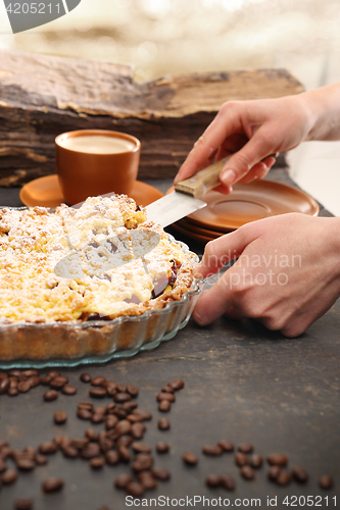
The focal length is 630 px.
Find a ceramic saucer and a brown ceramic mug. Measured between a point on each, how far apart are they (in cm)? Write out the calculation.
Ceramic saucer: pixel (250, 205), depth ≈ 65.9 cm
Brown ceramic mug: pixel (96, 163), depth ≈ 60.9 cm
Offset in the image plane ≈ 15.9 cm
Depth offset = 65.9 − 60.9 = 5.0 cm
Total distance = √(offset in the image plane² + depth offset²) = √(15.9² + 5.0²) = 16.7 cm
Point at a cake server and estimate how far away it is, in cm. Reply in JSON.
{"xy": [185, 196], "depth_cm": 58.0}
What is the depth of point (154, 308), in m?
0.46
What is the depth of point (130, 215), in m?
0.52
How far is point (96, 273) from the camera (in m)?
0.48
